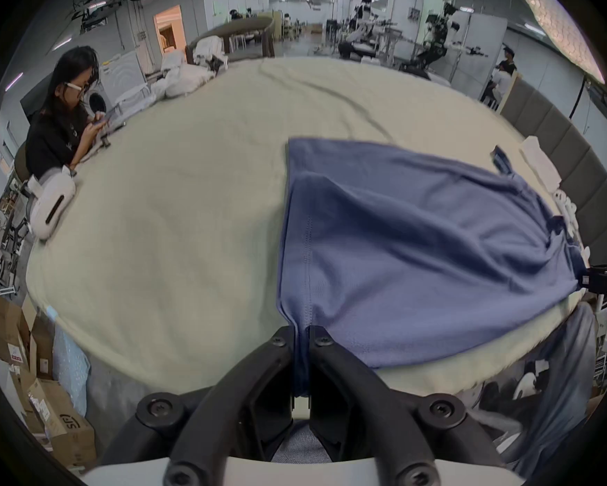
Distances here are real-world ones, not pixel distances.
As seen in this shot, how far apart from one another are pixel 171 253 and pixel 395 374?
0.242 m

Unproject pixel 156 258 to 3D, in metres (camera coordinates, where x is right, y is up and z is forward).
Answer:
(-0.157, -0.016, 0.172)

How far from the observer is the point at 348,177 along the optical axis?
222mm

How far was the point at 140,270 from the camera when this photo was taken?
0.537 feet

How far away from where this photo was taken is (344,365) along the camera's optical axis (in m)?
0.068

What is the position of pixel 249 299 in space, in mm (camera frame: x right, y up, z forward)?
(-45, -48, 158)

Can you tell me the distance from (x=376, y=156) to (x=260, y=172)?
156mm

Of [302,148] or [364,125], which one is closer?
[302,148]

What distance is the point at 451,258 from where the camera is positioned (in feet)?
0.564

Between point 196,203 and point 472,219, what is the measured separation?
0.350m

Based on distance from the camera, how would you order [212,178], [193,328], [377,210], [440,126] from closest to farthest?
[193,328] < [377,210] < [212,178] < [440,126]

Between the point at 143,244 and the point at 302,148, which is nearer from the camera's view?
the point at 143,244

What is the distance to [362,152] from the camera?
0.244 meters

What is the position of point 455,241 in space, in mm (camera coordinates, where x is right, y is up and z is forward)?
(161, 1, 168)

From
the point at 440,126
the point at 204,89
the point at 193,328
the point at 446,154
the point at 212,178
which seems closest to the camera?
the point at 193,328

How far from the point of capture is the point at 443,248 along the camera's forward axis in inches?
6.83

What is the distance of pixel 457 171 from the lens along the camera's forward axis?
9.09 inches

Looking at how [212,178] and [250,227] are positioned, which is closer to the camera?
[250,227]

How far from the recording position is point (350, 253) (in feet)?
0.566

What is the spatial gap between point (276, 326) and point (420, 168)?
268mm

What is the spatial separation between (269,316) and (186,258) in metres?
0.102

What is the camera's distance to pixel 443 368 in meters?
0.129

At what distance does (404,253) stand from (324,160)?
0.490 ft
